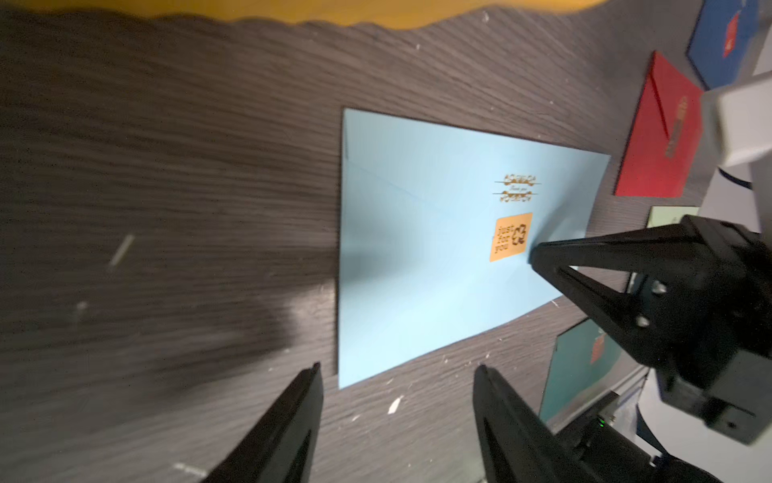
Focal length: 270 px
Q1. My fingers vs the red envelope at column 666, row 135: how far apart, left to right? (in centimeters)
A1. right by 27.5 centimeters

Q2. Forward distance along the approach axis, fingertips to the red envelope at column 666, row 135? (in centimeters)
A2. 22.0 centimeters

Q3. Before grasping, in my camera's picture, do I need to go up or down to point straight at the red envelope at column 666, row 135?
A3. up

